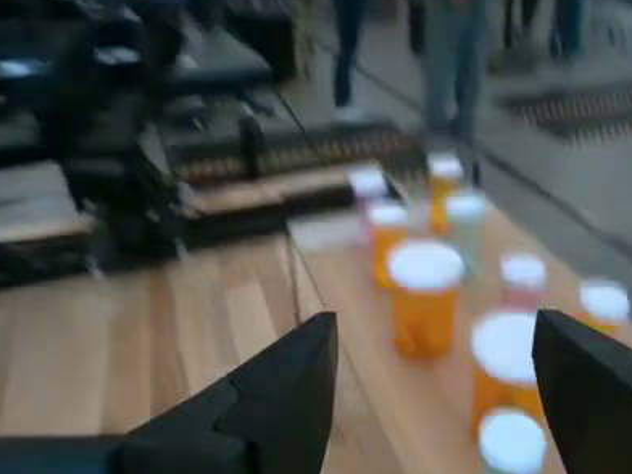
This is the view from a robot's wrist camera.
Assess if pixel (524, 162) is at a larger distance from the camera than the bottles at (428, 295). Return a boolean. true
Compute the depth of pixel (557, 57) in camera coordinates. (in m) It's roughly 4.702 meters from the lens.
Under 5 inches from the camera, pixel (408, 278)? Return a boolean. false
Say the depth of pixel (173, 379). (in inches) That's 21.4 inches.
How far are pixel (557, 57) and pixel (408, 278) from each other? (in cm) Somewhere around 523.1 centimeters.
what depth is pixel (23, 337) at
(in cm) Around 62.3 centimeters.
